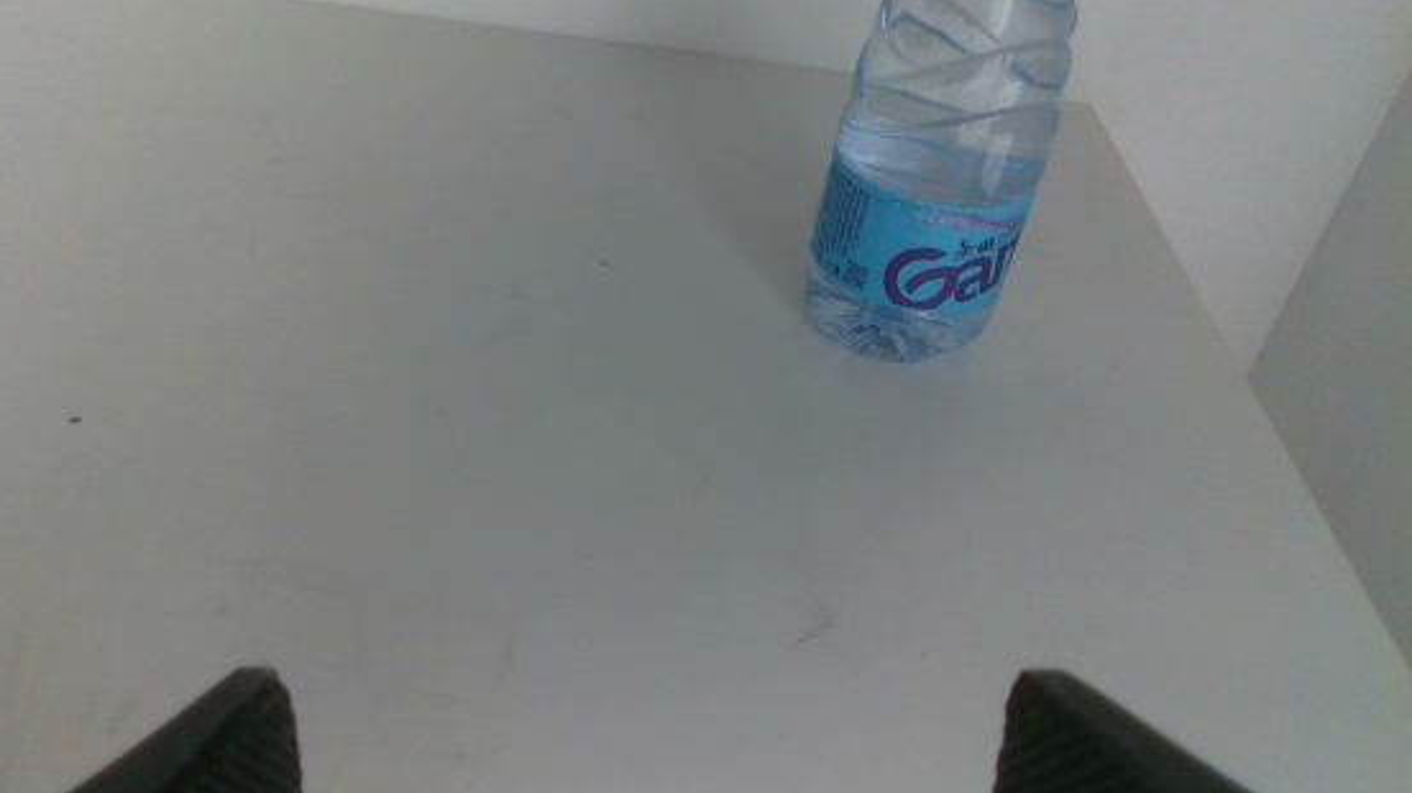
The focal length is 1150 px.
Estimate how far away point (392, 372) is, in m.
0.366
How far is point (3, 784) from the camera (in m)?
0.246
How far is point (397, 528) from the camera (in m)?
0.315
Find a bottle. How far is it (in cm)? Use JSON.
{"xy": [947, 126], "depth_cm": 34.8}
